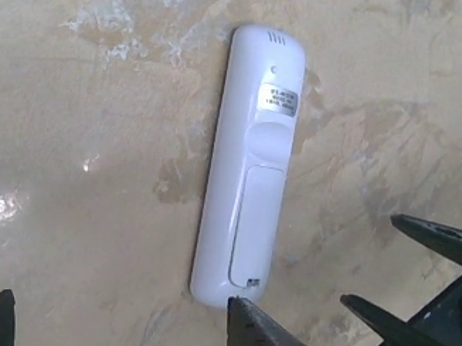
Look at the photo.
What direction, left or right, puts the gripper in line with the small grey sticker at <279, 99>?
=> right
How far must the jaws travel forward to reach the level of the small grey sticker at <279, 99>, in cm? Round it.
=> 14
